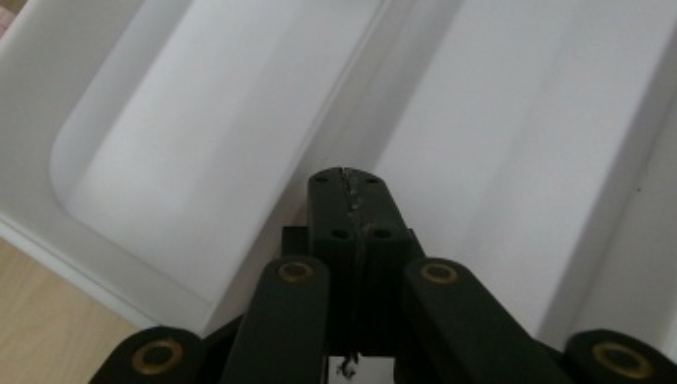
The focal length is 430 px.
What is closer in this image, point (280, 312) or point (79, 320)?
point (280, 312)

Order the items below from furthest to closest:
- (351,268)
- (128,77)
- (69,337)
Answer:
1. (69,337)
2. (128,77)
3. (351,268)

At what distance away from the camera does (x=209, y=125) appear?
13.1cm

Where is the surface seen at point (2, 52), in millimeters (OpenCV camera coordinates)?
(-83, -35, 99)

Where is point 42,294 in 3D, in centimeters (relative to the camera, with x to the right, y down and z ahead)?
(-15.8, 5.5, 21.6)

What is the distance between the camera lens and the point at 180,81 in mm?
131

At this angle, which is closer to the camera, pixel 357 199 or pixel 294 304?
pixel 294 304

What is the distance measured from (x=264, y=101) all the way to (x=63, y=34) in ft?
0.192

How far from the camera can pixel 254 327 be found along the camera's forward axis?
6.0cm

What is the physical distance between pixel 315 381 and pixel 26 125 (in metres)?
0.111

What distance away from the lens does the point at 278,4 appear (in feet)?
0.442

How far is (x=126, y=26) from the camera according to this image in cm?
12.9

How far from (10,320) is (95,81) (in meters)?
0.166

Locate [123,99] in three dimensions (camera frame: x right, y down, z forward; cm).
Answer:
(-6.8, -2.9, 12.9)

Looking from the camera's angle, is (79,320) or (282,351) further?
(79,320)

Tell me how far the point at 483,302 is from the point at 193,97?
0.340 feet

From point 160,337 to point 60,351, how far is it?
0.203 meters

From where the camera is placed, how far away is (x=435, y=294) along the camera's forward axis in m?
0.069

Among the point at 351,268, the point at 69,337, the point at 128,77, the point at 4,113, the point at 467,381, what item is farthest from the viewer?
the point at 69,337

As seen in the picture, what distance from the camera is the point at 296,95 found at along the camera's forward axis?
13.4cm

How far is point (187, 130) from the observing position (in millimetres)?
130

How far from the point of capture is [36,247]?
0.090 meters

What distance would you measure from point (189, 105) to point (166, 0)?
3.5 cm
